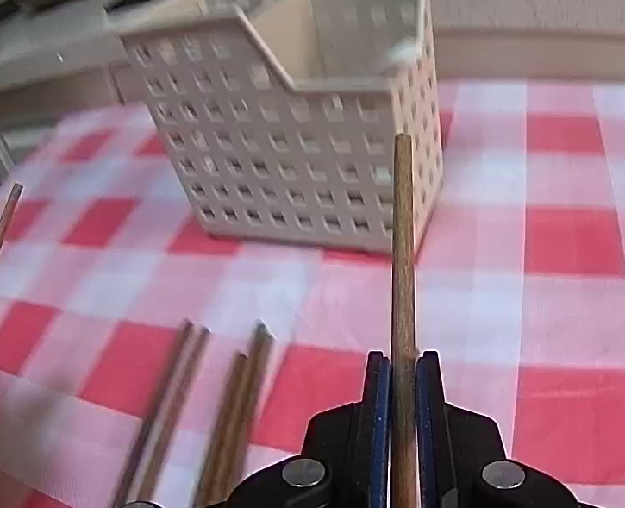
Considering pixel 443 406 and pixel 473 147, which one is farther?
pixel 473 147

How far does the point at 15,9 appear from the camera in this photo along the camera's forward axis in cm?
93.5

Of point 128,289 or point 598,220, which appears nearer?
point 598,220

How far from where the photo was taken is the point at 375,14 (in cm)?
27.1

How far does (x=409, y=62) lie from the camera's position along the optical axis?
0.201m

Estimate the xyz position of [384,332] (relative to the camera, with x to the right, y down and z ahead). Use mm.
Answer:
(34, 38, 255)

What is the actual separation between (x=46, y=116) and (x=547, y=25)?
61.8cm

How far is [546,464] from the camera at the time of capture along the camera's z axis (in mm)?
184

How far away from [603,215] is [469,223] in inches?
3.18

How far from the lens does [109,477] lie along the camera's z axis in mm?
228

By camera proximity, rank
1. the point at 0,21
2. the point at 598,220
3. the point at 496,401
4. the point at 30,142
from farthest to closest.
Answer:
the point at 0,21 → the point at 30,142 → the point at 598,220 → the point at 496,401

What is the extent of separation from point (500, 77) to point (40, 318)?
40.2cm

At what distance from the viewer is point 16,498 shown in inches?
8.96

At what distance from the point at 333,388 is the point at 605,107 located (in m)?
0.302

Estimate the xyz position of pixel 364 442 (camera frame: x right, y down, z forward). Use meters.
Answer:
(0.009, 0.034, 0.091)

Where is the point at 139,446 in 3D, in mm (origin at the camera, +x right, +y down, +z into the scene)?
(-86, 92, 237)

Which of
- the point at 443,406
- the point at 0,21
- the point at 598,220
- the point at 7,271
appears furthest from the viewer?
the point at 0,21

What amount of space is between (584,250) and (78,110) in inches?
23.22

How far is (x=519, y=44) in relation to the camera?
0.379 meters

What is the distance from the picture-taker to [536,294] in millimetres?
247

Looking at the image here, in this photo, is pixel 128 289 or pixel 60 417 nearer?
pixel 60 417

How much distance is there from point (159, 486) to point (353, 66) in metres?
0.246

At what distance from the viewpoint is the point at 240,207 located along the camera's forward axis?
30.8cm
